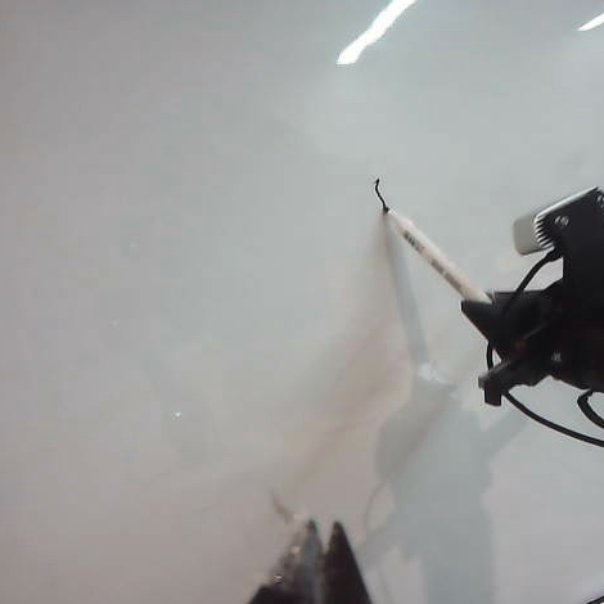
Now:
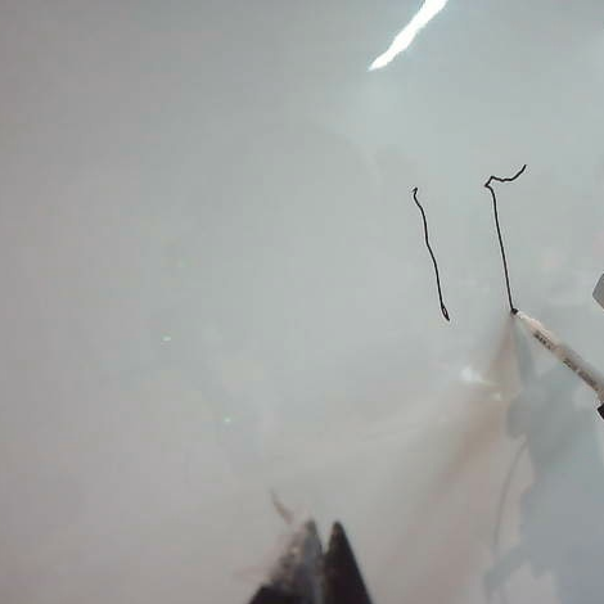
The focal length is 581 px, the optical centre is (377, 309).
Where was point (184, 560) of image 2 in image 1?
[119, 560]
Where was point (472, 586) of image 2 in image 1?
[420, 586]
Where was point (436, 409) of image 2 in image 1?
[390, 406]
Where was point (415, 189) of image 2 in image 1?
[377, 180]
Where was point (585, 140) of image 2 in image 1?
[548, 139]
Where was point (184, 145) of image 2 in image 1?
[132, 120]
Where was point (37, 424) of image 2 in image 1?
out of view
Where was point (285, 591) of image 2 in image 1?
on the gripper
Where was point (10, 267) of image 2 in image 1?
out of view
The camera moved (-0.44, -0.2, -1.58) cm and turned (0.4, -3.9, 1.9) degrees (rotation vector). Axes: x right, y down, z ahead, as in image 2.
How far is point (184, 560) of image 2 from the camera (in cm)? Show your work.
Match in image 1: (119, 560)
Lens distortion: small
With the camera's turn undone = (119, 560) rotated by (-0.4, 3.9, -1.9) degrees = (173, 566)
Shift in x = 173 − 184 = -11 px
Pixels from centre = 173 − 377 = -204 px
Depth = (focal length × move right − pixels from centre × move ahead) / shift = (581 × (-0.44) − (-204) × (-1.58)) / (-11) = (-255.64 − 322.32) / (-11) = -577.96 / (-11) = 52.5 cm
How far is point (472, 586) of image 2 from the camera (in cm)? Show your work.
Match in image 1: (420, 586)
Lens distortion: small
With the camera's turn undone = (420, 586) rotated by (-0.4, 3.9, -1.9) degrees = (470, 591)
Shift in y = 591 − 586 = 5 px, too small to triangulate
Depth by eye ≈ 59.0 cm
